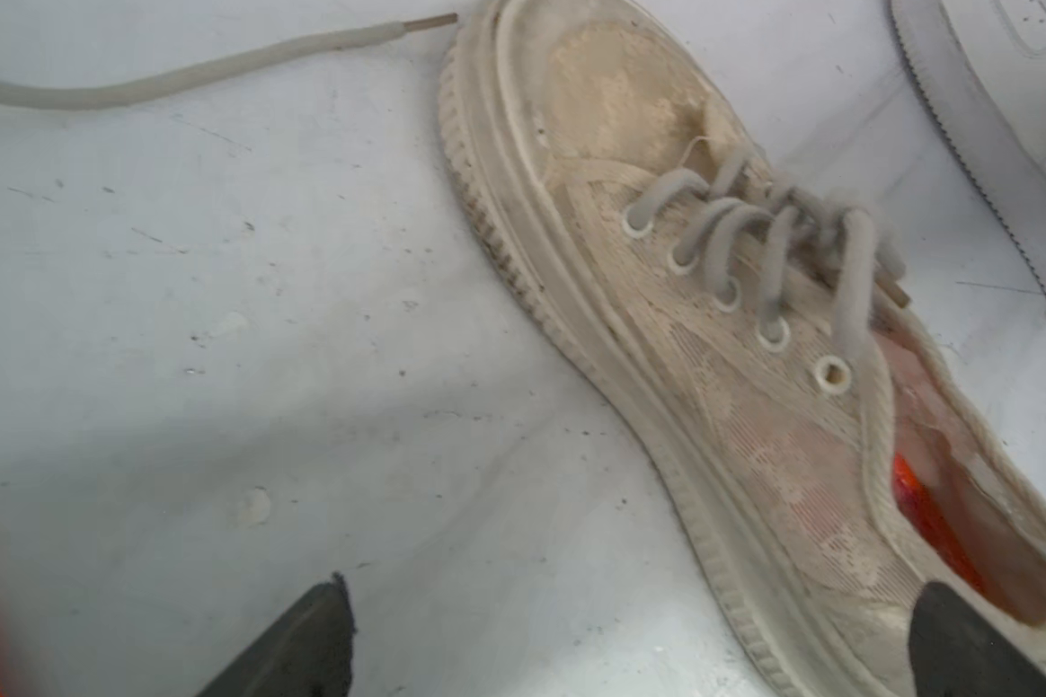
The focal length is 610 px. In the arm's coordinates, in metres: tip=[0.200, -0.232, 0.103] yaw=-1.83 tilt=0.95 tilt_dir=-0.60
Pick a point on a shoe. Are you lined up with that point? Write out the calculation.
Shoe: pixel (705, 285)
Where the gripper would land, going straight down: (479, 581)
Error right in the picture ≈ 0.037 m
Error up in the picture ≈ 0.065 m
Picture right, in the arm's axes = (cos(yaw), sin(yaw)) = (cos(-1.83), sin(-1.83)) = (-0.256, -0.967)
Picture up, in the arm's axes = (-sin(yaw), cos(yaw)) = (0.967, -0.256)
Move = error right × picture right + error up × picture up = 0.037 × (-0.256, -0.967) + 0.065 × (0.967, -0.256) = (0.053, -0.052) m
Target = tip + move = (0.200, -0.232) + (0.053, -0.052) = (0.253, -0.284) m
Distance to move = √(0.053² + (-0.052)²) = 0.074 m
Lined up (within 0.02 m)? 0.074 ≥ 0.02, so no
